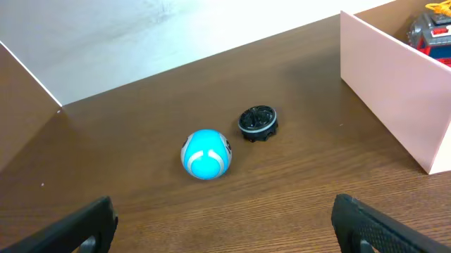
The blue ball lies to the gripper's left.
To be level with the blue ball, the gripper must still advance 14.0cm.
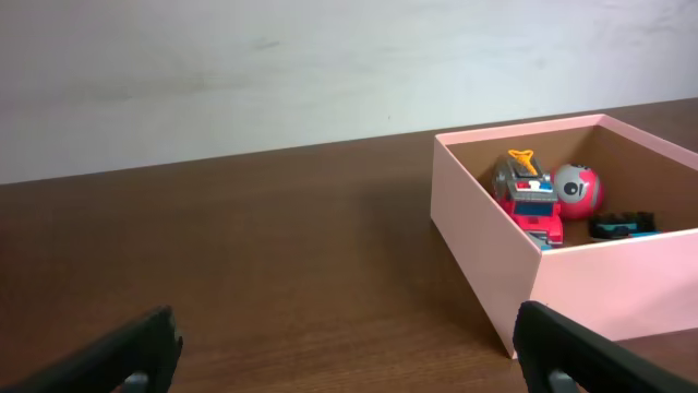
The red ball lies to the gripper's right.
To be level with the red toy truck, the gripper must still advance 22.9cm.
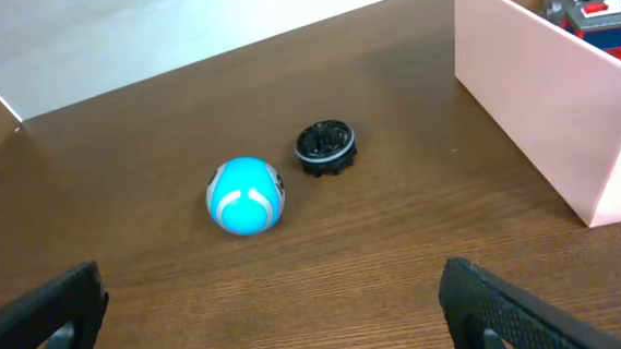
The blue ball lies to the gripper's left.
To be level with the blue ball, the gripper must still advance 14.4cm.
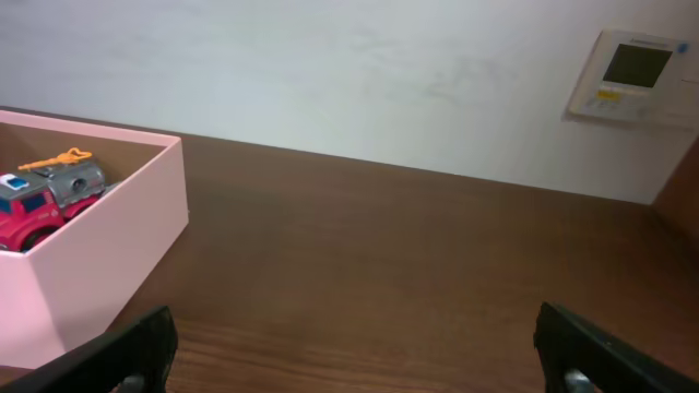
The red toy truck lies to the gripper's left.
To be level with the red toy truck, the gripper must still advance 20.4cm.
